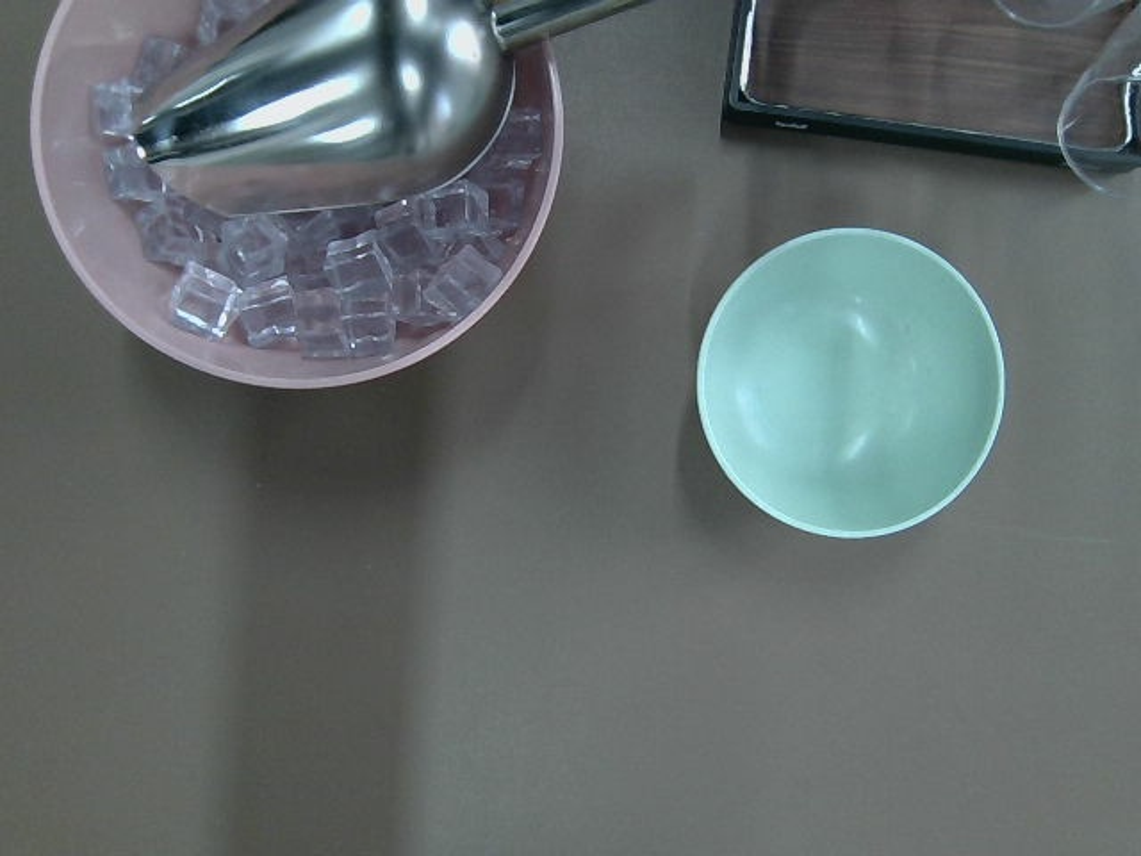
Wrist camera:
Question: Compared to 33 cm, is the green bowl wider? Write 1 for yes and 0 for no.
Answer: 0

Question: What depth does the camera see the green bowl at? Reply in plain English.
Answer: The scene depth at the green bowl is 40.8 cm.

